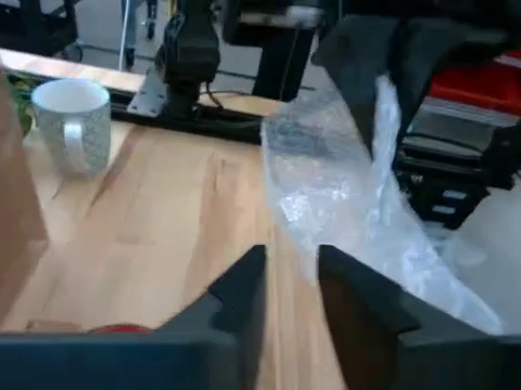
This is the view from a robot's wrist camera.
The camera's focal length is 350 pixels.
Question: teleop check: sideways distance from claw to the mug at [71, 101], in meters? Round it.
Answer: left: 0.25 m

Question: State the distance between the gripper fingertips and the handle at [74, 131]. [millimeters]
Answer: approx. 378 mm

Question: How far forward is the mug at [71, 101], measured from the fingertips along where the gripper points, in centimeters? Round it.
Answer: approx. 35 cm

